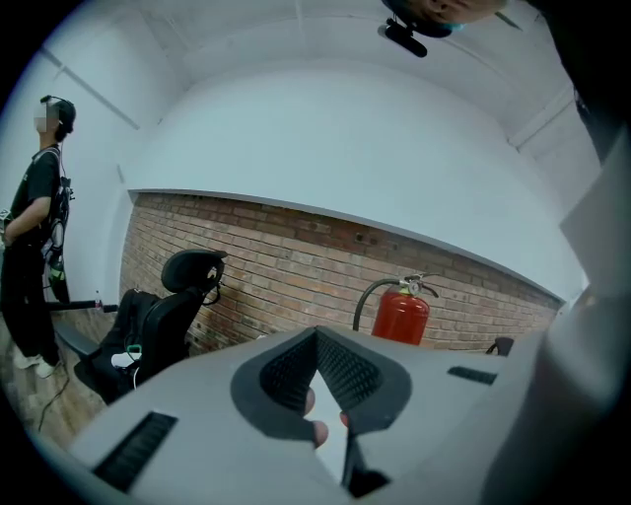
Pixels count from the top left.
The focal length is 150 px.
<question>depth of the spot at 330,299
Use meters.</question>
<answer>Roughly 0.72 m.</answer>
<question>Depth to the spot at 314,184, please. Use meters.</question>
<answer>Roughly 0.64 m.</answer>
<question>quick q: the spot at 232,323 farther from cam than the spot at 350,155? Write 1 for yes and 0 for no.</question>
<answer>1</answer>
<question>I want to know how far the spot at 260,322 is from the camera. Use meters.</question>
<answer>Roughly 0.74 m.</answer>
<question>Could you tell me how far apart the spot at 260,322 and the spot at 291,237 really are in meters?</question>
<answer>Roughly 0.49 m.</answer>
